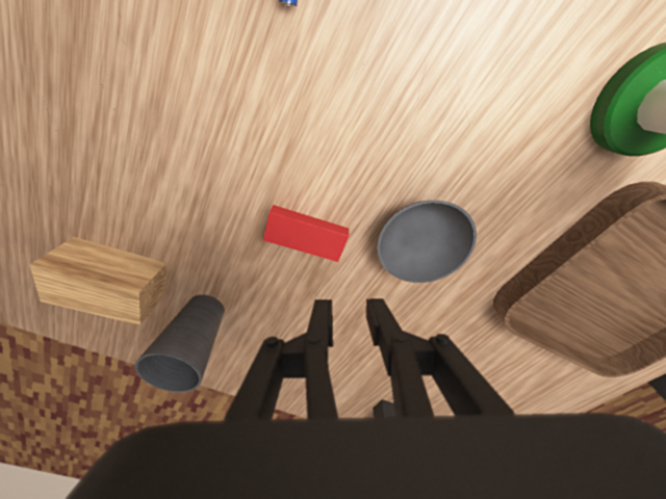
- Euclidean the tray at (x=598, y=287)–the bowl at (x=427, y=241): 244mm.
- the cup at (x=184, y=345) distance from lens: 321mm.
- the block at (x=305, y=233) camera distance: 318mm.
- the tray at (x=598, y=287) camera distance: 368mm.
- the spot at (x=510, y=273) observed depth: 364mm.
